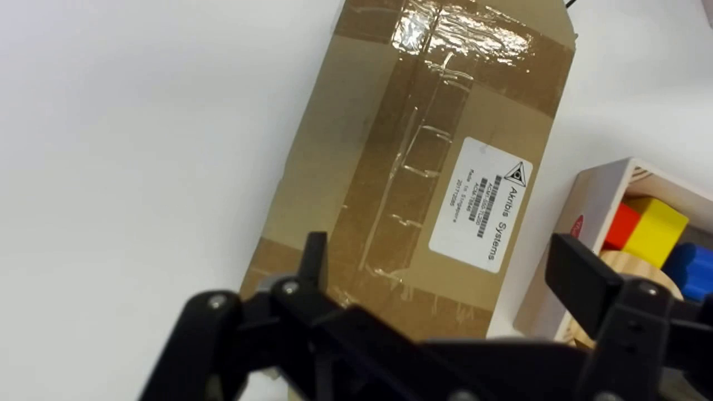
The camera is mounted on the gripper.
Question: Which of the spot at pixel 630,67 and the box at 424,138 is the camera farther from?
Answer: spot at pixel 630,67

Question: I'd like the distance from the camera to the spot at pixel 225,229. Answer in millimeters. Just the number.
Answer: 313

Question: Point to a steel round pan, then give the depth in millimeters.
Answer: Steel round pan not visible

Question: How much is the distance from the spot at pixel 685,122 to the spot at pixel 670,147? Answer in millimeters. Just the number.
Answer: 24

